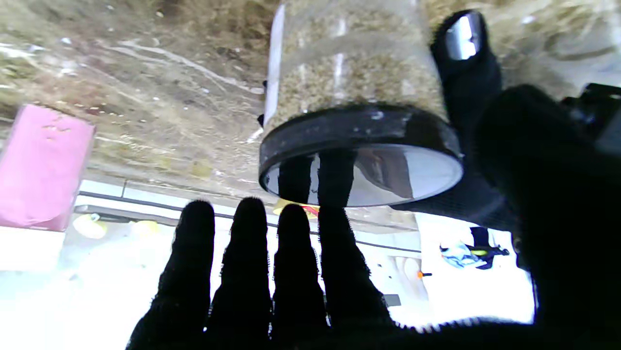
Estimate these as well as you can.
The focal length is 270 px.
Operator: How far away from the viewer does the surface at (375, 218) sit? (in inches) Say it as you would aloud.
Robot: Twenty-five inches.
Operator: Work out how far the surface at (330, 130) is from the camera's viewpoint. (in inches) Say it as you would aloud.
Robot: Three inches.
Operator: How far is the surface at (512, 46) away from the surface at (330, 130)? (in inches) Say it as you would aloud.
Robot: Six inches.
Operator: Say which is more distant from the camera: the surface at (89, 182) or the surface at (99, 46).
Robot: The surface at (89, 182).
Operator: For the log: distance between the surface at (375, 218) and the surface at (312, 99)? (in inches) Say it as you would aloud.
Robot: Twenty-three inches.
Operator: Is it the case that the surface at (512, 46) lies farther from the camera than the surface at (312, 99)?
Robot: Yes.
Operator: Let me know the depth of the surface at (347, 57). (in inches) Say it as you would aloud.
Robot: Three inches.
